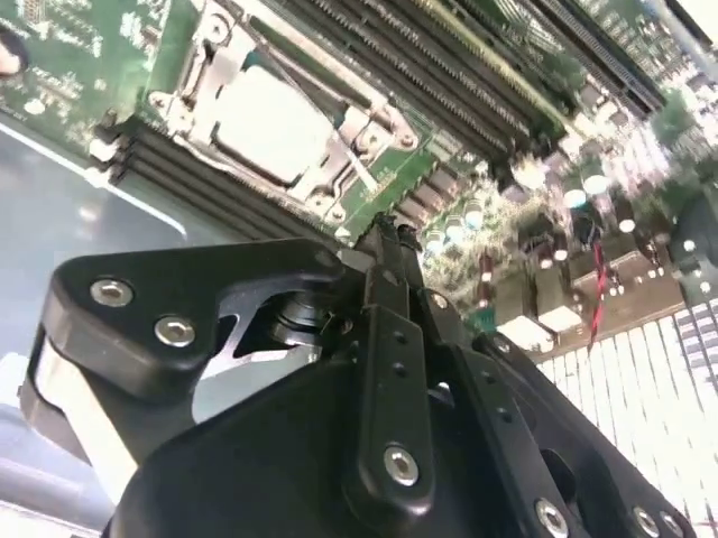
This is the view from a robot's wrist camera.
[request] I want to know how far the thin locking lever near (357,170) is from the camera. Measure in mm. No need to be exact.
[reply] 194 mm.
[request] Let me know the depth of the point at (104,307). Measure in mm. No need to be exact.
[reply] 68 mm.
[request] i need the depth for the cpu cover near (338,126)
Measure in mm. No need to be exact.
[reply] 176 mm.
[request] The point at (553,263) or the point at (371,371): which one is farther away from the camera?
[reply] The point at (553,263).
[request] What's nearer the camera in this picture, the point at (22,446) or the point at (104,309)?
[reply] The point at (104,309).
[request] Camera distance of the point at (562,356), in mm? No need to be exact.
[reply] 208 mm.
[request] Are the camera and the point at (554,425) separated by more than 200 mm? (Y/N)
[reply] N.
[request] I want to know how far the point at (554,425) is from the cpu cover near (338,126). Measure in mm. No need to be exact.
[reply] 131 mm.
